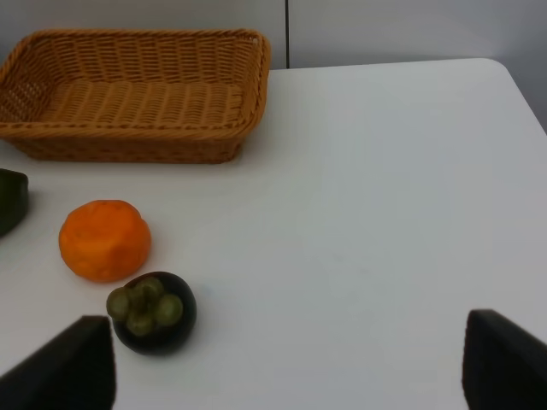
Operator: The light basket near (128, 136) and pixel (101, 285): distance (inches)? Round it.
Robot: Estimated: 6 inches.
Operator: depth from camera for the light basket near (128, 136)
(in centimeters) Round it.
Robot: That's 49 centimeters.
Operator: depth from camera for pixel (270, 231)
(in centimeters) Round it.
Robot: Close to 49 centimeters.
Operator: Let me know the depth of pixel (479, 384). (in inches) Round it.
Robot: Estimated at 5 inches.
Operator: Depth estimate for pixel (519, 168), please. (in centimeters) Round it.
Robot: 53 centimeters, roughly.
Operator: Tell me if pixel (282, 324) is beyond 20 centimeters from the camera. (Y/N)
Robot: Y
